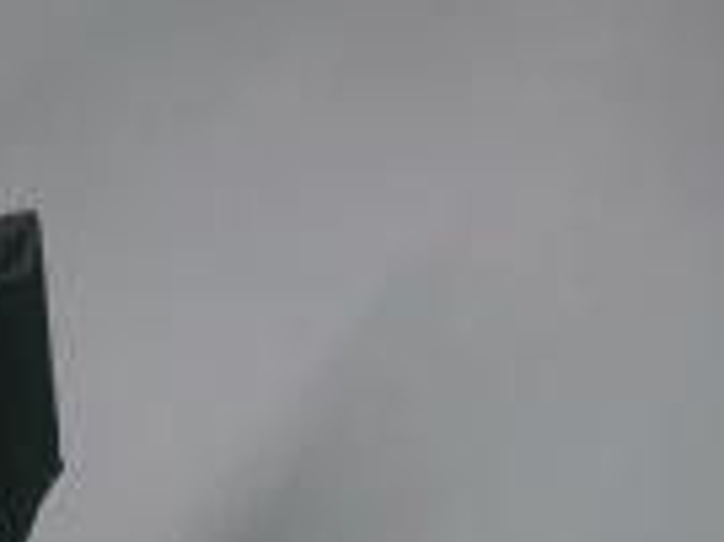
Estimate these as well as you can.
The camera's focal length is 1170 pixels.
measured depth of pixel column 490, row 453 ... 6.6 in
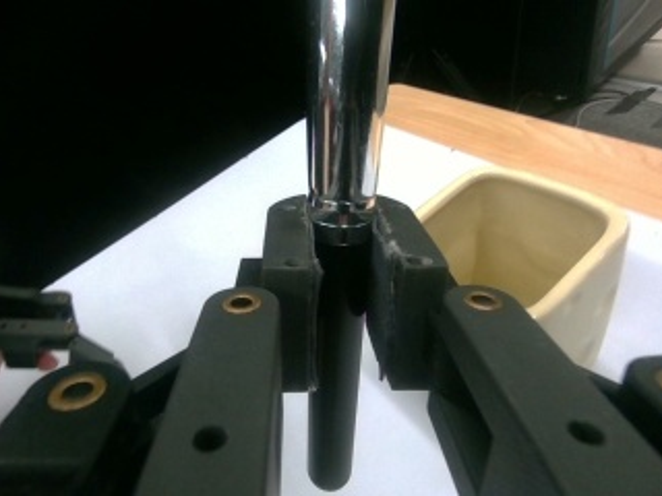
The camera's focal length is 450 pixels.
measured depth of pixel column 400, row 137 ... 18.4 in
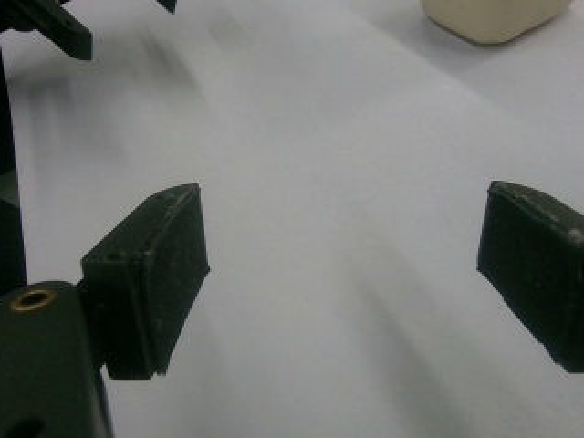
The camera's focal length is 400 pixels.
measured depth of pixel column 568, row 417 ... 5.0 in
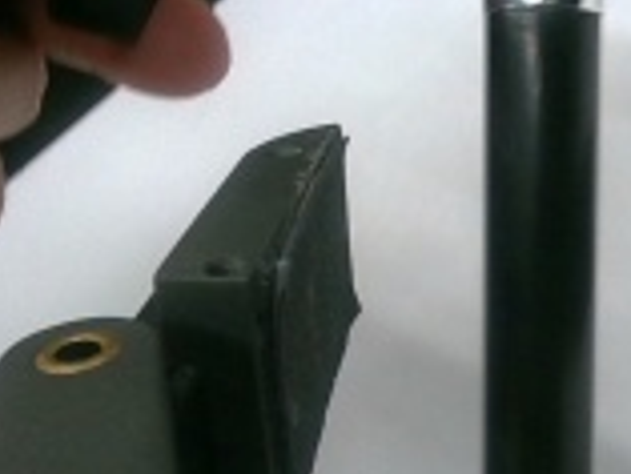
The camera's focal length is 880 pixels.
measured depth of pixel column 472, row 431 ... 7.4 in
